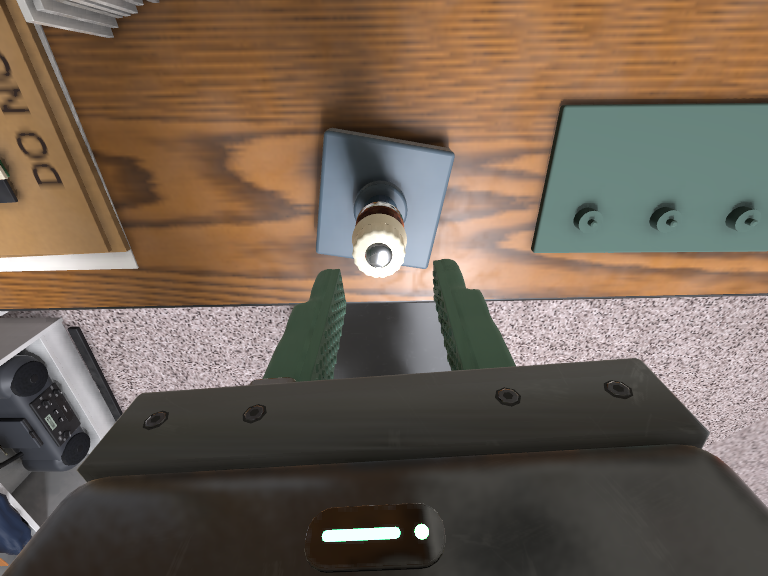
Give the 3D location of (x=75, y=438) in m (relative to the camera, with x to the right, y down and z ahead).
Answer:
(-1.179, 0.575, 1.350)

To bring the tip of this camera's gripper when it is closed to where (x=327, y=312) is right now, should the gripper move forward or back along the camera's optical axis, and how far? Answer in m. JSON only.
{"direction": "back", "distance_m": 0.036}

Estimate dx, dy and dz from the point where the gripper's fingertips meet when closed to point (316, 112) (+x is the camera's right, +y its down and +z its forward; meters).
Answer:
(-0.050, -0.122, 0.087)

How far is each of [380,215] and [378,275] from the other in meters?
0.033

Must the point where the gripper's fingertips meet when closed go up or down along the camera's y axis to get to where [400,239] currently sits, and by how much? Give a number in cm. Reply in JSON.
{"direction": "up", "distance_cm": 2.3}

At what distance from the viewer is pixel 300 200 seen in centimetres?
28.1

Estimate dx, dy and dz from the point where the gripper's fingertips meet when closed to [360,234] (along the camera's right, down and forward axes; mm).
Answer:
(-14, -25, 17)

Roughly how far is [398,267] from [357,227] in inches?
1.27

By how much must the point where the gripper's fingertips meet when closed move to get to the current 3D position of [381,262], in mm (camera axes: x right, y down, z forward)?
(-3, -11, 19)

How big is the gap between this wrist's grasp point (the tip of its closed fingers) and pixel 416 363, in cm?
91.8

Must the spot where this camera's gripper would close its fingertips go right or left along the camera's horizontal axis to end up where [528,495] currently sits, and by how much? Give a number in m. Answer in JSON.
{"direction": "right", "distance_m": 0.019}

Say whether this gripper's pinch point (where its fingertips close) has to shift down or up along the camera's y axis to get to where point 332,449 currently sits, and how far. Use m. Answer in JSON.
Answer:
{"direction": "down", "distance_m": 0.031}

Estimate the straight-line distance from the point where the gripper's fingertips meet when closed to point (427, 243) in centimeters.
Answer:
11.6

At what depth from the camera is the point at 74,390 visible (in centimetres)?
132.5

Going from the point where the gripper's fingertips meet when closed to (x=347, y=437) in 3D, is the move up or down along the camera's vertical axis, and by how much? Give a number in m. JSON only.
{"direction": "down", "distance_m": 0.029}

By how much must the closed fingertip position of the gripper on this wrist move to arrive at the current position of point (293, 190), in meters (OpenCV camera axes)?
(-0.073, -0.074, 0.113)

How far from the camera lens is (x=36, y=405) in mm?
1202

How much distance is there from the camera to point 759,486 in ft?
5.745

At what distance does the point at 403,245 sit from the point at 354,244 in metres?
0.025

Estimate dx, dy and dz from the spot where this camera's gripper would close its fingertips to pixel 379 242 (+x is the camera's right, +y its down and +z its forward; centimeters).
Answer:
(-0.4, -2.1, 1.4)
